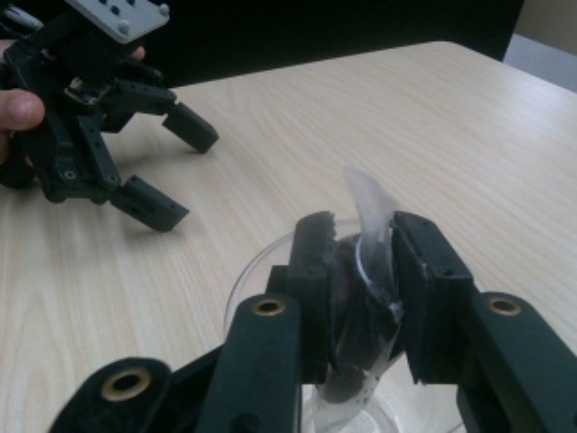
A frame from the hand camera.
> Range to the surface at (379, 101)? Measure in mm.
I'd say 393 millimetres.
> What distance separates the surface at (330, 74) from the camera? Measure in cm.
I'd say 44.5 centimetres.
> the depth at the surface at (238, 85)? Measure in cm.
Somewhere near 42.5 centimetres.
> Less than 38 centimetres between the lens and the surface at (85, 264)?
yes
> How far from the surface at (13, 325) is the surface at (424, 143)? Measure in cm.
Estimated: 30.9 centimetres.
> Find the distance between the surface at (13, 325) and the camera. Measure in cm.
21.3 centimetres or so.
